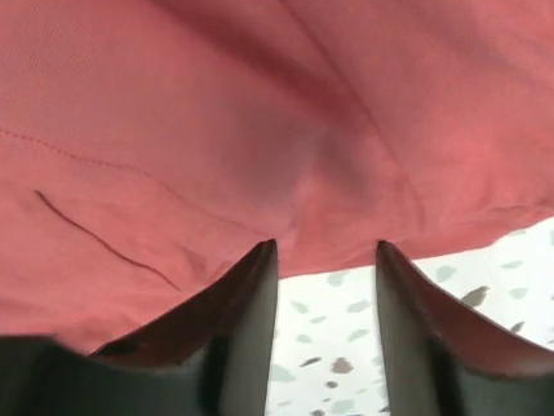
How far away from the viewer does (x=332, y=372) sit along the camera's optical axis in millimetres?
312

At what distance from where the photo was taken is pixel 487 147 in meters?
0.185

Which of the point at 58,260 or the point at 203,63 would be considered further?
the point at 58,260

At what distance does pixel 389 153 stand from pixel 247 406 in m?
0.107

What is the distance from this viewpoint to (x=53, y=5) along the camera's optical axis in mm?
130

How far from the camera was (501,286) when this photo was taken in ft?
0.875

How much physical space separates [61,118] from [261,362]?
0.299 feet

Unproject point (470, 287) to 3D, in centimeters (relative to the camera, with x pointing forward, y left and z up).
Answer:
(26.4, -10.3, -4.3)

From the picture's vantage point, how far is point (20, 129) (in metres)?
0.153

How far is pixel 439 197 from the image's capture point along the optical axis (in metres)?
0.193

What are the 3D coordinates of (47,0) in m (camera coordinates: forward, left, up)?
(0.129, 0.057, 0.051)

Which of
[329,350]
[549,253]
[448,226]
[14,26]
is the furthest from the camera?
[329,350]

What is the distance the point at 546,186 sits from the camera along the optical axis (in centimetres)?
18.7

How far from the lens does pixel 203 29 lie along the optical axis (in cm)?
14.2

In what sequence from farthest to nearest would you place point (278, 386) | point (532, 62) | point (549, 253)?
point (278, 386)
point (549, 253)
point (532, 62)

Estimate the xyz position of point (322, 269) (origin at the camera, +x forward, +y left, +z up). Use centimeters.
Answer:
(22.4, -2.0, -2.7)

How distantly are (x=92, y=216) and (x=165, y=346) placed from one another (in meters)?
0.120

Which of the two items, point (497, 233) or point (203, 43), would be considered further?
point (497, 233)

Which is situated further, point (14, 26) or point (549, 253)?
point (549, 253)

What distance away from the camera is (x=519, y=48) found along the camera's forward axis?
0.151 metres

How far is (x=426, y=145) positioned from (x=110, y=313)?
15.2 cm

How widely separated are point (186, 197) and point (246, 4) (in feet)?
0.223

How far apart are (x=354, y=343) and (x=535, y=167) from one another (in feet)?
0.492
